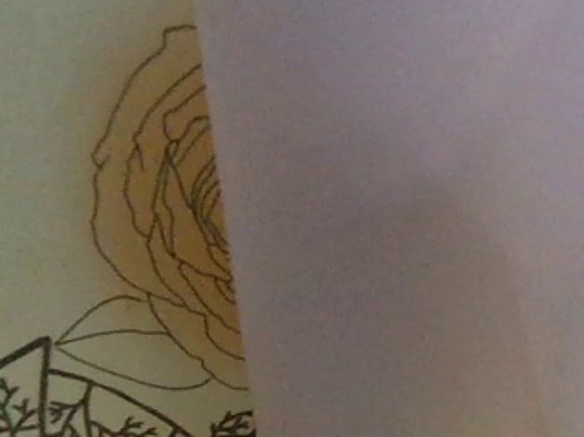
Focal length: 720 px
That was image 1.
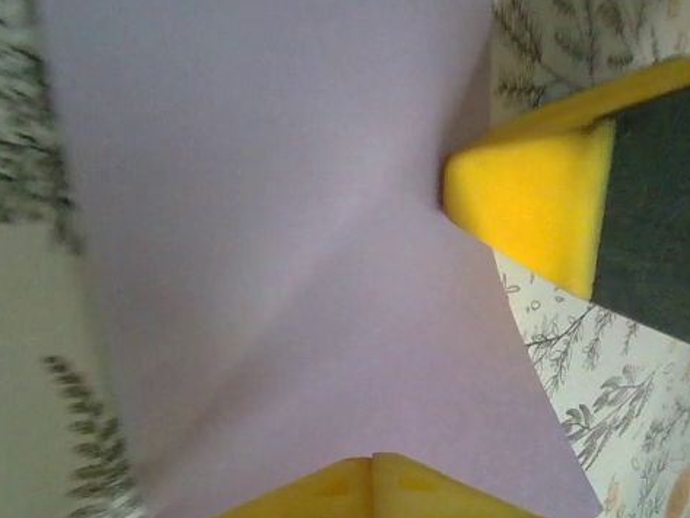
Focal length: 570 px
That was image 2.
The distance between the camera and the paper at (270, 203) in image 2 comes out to 10 cm.
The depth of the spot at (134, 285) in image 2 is 9 cm.
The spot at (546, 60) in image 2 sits 15 cm from the camera.
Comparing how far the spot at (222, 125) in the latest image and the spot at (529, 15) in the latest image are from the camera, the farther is the spot at (529, 15) in the latest image.
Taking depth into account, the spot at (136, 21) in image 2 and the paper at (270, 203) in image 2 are 4 cm apart.
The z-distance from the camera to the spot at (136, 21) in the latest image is 8 cm.
